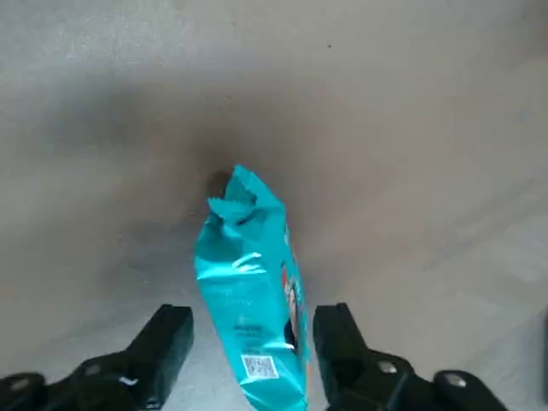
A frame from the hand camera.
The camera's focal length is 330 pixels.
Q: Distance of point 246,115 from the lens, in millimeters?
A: Relative to the camera, point 246,115 sits at a depth of 156 millimeters.
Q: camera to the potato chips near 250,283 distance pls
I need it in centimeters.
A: The potato chips near 250,283 appears at a camera distance of 13.0 centimeters.
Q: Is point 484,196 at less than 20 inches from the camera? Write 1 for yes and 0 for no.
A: 1
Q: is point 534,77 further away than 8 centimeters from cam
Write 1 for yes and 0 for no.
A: 1
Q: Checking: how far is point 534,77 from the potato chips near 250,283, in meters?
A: Measured in 3D, the distance from point 534,77 to the potato chips near 250,283 is 0.213 meters.
